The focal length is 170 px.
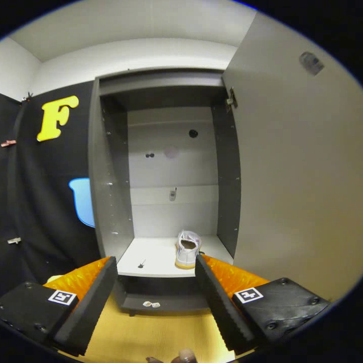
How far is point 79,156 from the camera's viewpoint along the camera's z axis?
2.215 ft

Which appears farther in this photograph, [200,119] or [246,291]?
[200,119]

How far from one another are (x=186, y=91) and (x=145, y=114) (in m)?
0.254

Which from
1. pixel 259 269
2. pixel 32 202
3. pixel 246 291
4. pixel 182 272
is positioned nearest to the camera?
pixel 246 291

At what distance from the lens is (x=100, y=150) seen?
1.174 ft

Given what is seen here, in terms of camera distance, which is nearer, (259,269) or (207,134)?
(259,269)

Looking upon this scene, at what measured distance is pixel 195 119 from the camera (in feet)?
2.027

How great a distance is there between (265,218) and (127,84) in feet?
1.513

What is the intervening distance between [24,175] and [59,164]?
10.19 inches

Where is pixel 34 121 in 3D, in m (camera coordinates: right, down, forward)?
(-0.808, -0.415, 0.600)

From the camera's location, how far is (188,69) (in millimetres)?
339

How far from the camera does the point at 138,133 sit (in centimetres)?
61.2

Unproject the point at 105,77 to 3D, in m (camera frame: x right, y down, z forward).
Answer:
(-0.183, -0.318, 0.317)

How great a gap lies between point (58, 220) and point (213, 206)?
2.473 feet

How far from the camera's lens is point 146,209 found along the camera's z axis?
2.096 ft

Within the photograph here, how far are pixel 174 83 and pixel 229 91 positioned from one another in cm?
13.8

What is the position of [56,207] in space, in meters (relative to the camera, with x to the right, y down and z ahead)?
(-0.626, 0.148, 0.655)

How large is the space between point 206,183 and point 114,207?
361mm

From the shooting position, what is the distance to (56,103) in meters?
0.623

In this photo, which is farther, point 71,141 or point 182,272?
point 71,141

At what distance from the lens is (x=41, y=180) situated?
2.074 feet

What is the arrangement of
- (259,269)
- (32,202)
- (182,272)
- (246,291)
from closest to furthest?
(246,291)
(259,269)
(182,272)
(32,202)

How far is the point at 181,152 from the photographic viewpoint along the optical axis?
2.062ft
